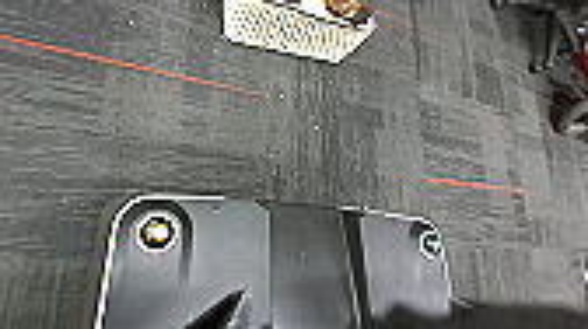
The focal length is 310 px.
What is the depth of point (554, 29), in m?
1.678
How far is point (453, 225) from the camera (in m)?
1.155
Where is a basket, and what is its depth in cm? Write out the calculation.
Location: (292, 29)
Edges: (225, 31), (372, 31)
Apparent size = 372 − 225 = 147 px
True size ≈ 40.5 cm
Distance from the camera = focal length × true size ÷ apparent size = 310 × 40.5 ÷ 147 = 85.4 cm
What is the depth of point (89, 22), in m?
0.697
